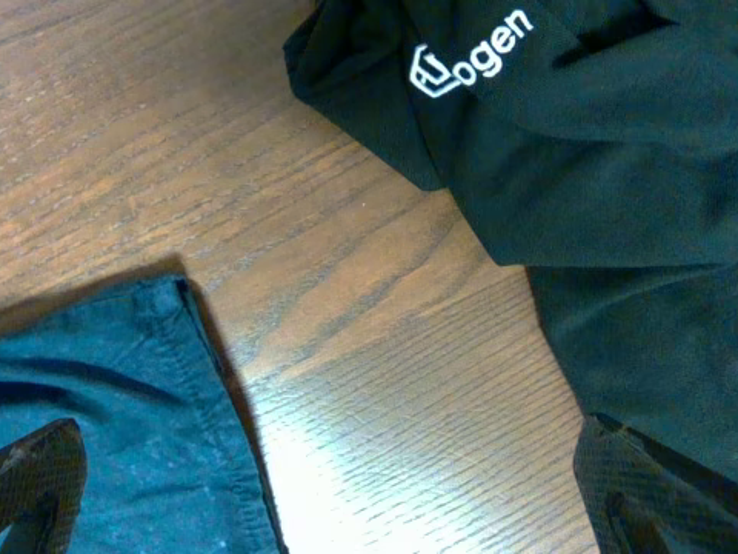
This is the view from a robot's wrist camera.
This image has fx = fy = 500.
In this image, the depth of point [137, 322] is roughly 22.2 cm.
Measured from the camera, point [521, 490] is 25.9 cm away.
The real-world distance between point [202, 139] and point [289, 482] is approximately 16.8 cm.
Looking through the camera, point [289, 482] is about 23.9 cm away.
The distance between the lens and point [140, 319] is 22.3 cm.
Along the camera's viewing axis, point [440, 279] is 24.7 cm out.
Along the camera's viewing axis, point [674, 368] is 24.7 cm out.
